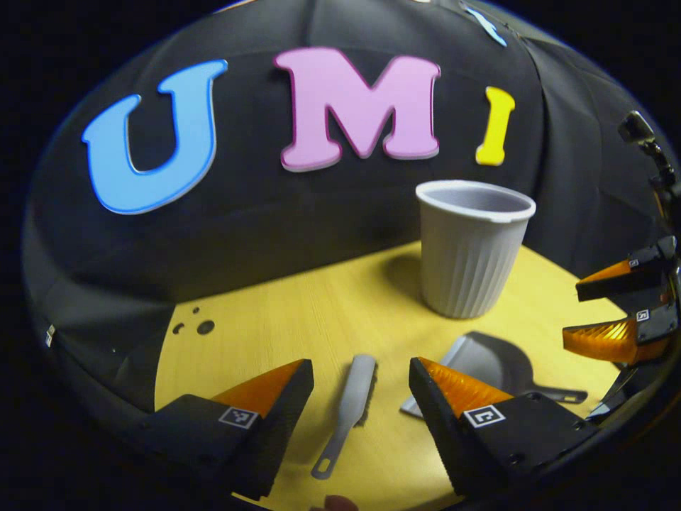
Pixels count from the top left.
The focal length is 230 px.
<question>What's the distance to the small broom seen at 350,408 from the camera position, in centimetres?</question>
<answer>23.2</answer>
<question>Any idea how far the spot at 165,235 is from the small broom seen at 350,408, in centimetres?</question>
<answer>41.2</answer>
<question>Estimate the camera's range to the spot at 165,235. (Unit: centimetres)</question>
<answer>30.2</answer>
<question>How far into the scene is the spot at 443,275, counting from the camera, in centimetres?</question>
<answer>34.5</answer>
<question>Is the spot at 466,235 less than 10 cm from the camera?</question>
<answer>no</answer>
